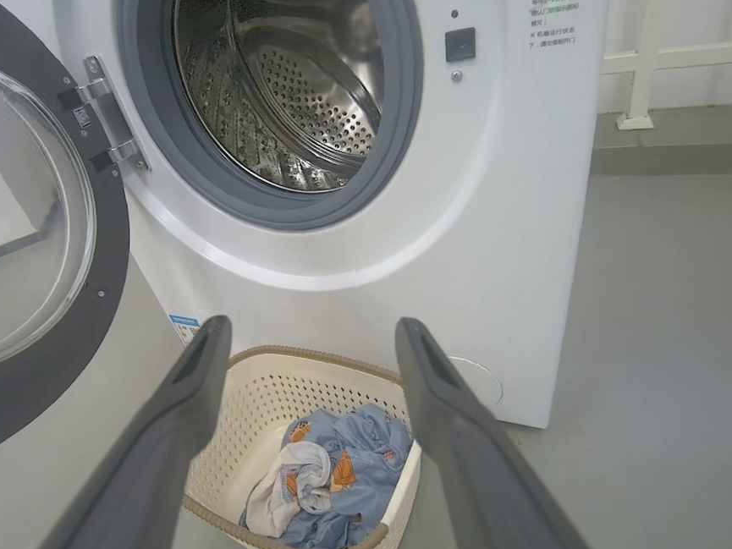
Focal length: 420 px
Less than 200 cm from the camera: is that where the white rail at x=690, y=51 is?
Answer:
Yes.
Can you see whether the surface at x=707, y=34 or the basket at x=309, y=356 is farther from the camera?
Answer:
The surface at x=707, y=34.
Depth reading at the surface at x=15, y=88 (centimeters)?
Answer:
Approx. 37.9 cm.
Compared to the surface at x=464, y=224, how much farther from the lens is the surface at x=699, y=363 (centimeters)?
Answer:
Approx. 21.7 cm.
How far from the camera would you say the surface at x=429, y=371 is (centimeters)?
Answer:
Approx. 8.7 cm.
